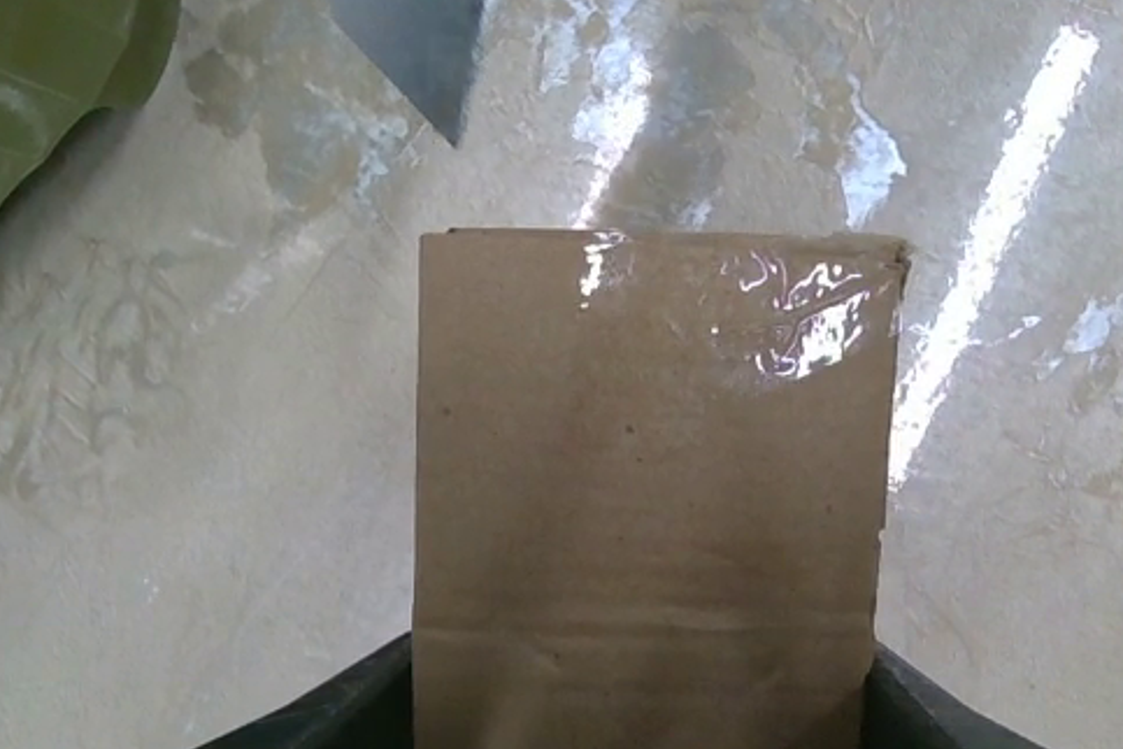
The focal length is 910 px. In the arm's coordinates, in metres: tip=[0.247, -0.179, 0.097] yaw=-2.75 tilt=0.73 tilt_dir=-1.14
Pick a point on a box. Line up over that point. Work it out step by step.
Box: pixel (652, 591)
Where the gripper would land: (638, 652)
Gap right in the image ≈ 0.004 m
Gap up in the image ≈ 0.016 m
Image right, in the arm's axes = (cos(yaw), sin(yaw)) = (cos(-2.75), sin(-2.75)) = (-0.924, -0.382)
Image up, in the arm's axes = (-sin(yaw), cos(yaw)) = (0.382, -0.924)
Move = gap right × image right + gap up × image up = 0.004 × (-0.924, -0.382) + 0.016 × (0.382, -0.924) = (0.002, -0.016) m
Target = tip + move = (0.247, -0.179) + (0.002, -0.016) = (0.249, -0.195) m
Distance to move = √(0.002² + (-0.016)²) = 0.016 m
Lined up to begin with (within 0.02 m)? 0.016 < 0.02, so yes
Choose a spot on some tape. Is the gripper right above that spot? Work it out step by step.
Tape: pixel (780, 322)
Where the gripper would land: (638, 652)
Gap right in the image ≈ 0.020 m
Gap up in the image ≈ 0.051 m
Image right, in the arm's axes = (cos(yaw), sin(yaw)) = (cos(-2.75), sin(-2.75)) = (-0.924, -0.382)
Image up, in the arm's axes = (-sin(yaw), cos(yaw)) = (0.382, -0.924)
Move = gap right × image right + gap up × image up = 0.020 × (-0.924, -0.382) + 0.051 × (0.382, -0.924) = (0.001, -0.055) m
Target = tip + move = (0.247, -0.179) + (0.001, -0.055) = (0.248, -0.234) m
Distance to move = √(0.001² + (-0.055)²) = 0.055 m
Lined up (within 0.02 m)? 0.055 ≥ 0.02, so no
